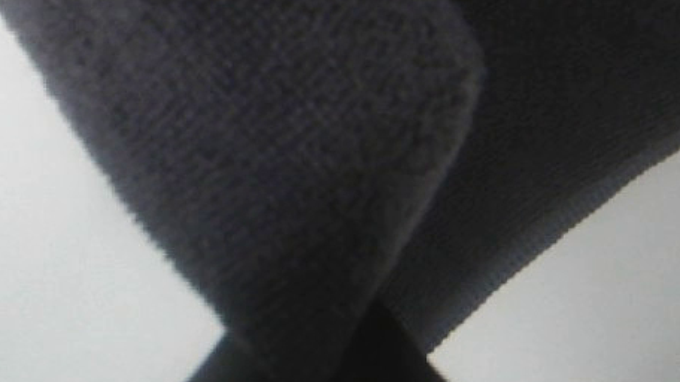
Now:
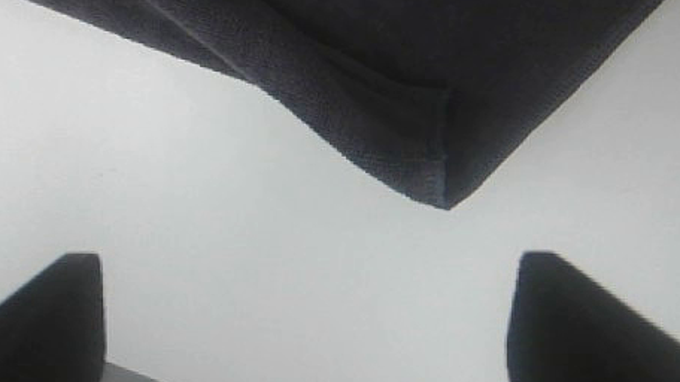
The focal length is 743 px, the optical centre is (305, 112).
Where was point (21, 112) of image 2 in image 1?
out of view
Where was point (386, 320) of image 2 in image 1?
out of view
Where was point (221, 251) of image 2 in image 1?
out of view
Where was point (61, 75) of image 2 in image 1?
out of view
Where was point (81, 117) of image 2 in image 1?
out of view
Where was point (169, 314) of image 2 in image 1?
out of view
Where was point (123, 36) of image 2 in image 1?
out of view
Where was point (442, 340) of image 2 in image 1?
out of view
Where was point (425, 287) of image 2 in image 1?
out of view
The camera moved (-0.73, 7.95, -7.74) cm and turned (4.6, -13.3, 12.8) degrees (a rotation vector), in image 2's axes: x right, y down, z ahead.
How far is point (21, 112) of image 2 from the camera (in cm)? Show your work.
Same point in image 1: out of view, so can't triangulate
Depth ≈ 30.8 cm
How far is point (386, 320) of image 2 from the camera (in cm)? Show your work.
Same point in image 1: out of view, so can't triangulate
Depth ≈ 31.8 cm
